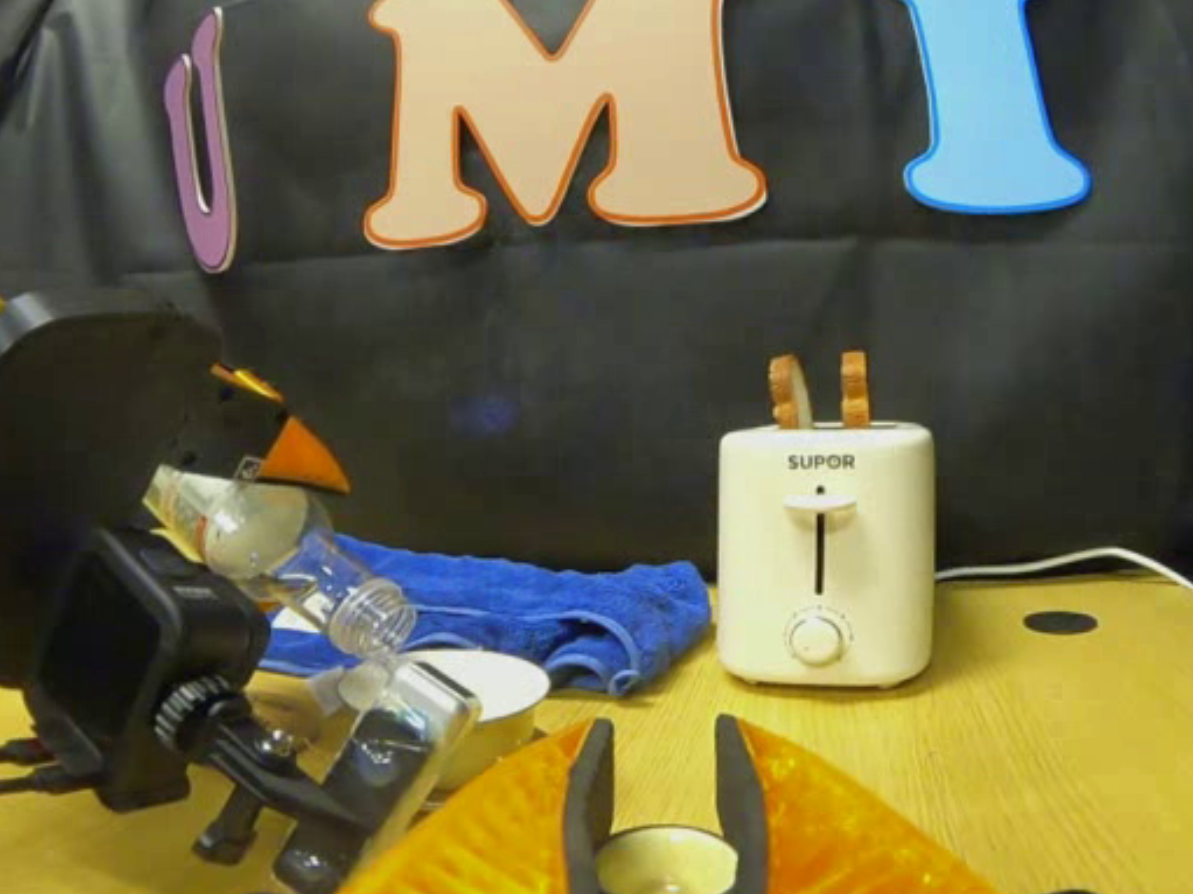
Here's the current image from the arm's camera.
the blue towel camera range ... 17.1 in
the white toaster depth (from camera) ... 15.8 in
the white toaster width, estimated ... 5.0 in
